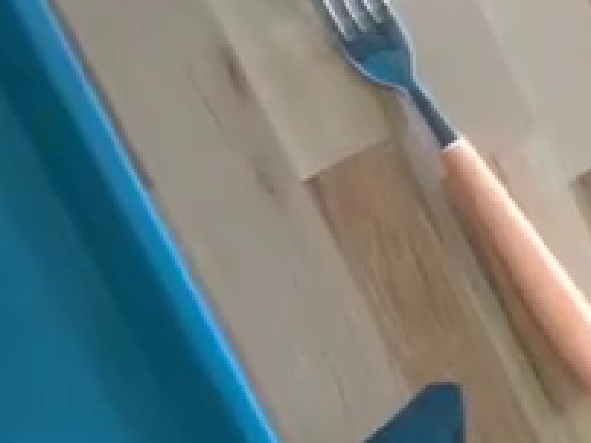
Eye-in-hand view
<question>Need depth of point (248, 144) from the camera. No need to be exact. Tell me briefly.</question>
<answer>The estimated depth of point (248, 144) from the camera is 33 centimetres.</answer>
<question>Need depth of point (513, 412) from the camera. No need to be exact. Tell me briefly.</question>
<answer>The estimated depth of point (513, 412) from the camera is 34 centimetres.</answer>
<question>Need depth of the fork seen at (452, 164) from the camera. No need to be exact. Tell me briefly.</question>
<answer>The estimated depth of the fork seen at (452, 164) from the camera is 34 centimetres.</answer>
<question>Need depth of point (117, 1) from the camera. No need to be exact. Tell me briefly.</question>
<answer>The estimated depth of point (117, 1) from the camera is 33 centimetres.</answer>
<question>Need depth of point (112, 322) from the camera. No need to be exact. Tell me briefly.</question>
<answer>The estimated depth of point (112, 322) from the camera is 32 centimetres.</answer>
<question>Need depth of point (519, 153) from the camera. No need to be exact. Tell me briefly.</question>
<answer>The estimated depth of point (519, 153) from the camera is 35 centimetres.</answer>
